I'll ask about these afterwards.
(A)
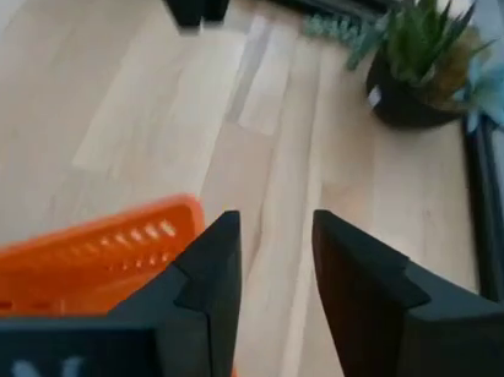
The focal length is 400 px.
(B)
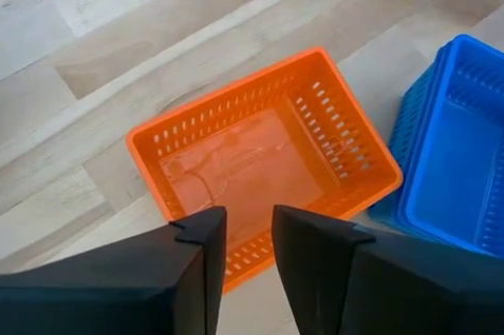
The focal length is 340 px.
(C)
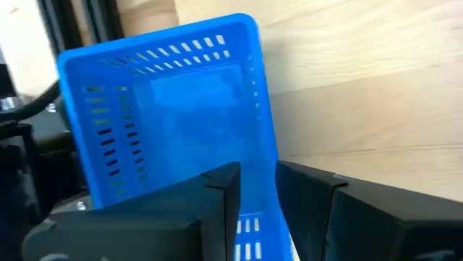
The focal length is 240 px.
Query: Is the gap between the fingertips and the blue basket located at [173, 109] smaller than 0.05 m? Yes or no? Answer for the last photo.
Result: No
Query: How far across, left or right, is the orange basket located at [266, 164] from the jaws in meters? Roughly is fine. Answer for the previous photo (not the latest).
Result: About 0.03 m to the right.
